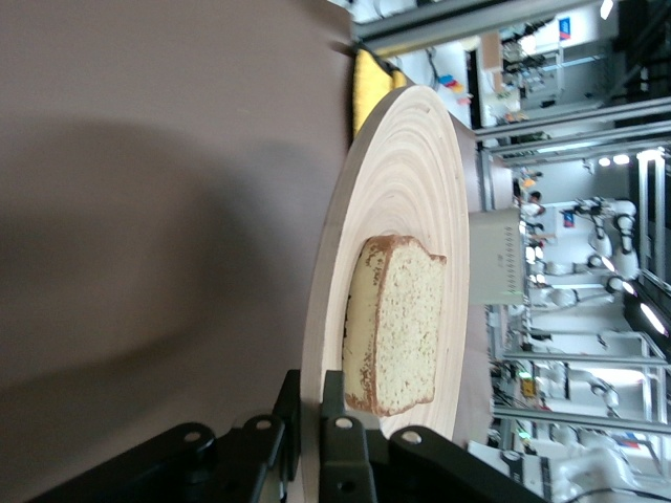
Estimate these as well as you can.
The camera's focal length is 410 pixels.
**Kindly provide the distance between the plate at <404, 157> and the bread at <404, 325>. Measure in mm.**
About 101 mm.

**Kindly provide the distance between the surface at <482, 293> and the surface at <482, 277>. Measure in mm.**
About 46 mm.

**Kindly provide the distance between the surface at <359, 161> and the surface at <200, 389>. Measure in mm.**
About 188 mm.

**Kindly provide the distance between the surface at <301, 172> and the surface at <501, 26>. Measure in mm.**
About 297 mm.

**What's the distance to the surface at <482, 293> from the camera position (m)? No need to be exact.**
About 1.06 m.

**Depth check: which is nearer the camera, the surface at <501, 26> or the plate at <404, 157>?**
The plate at <404, 157>.

